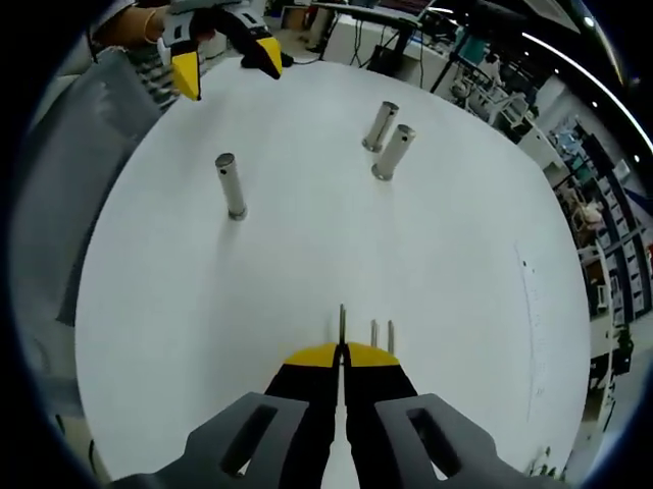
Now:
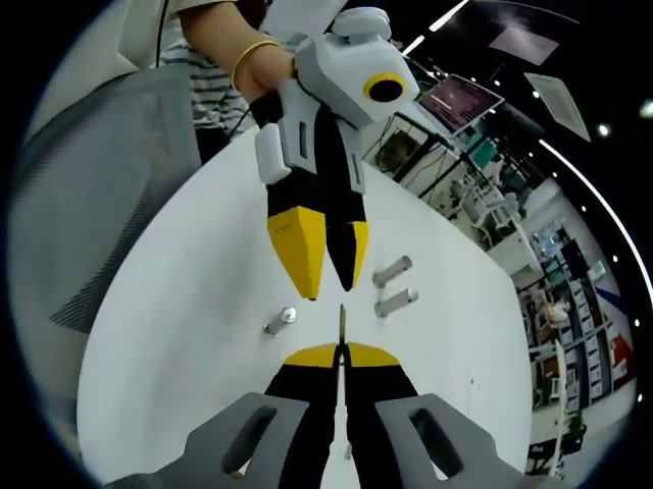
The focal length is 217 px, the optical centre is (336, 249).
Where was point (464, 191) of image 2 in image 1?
[466, 91]
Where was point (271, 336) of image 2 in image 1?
[240, 223]
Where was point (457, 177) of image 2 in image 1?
[455, 82]
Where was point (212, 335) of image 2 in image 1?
[176, 242]
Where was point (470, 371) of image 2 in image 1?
[520, 252]
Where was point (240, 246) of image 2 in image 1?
[202, 153]
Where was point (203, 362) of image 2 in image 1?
[168, 274]
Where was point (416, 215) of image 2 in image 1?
[407, 95]
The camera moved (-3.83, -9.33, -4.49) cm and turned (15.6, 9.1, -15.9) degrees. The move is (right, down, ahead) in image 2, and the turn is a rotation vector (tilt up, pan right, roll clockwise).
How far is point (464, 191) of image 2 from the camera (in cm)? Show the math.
Same point in image 1: (466, 91)
Lens distortion: too large to triangulate
Depth by eye ≈ 203.1 cm
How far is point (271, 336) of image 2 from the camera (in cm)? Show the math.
Same point in image 1: (240, 223)
Lens distortion: too large to triangulate
Depth by eye ≈ 20.4 cm
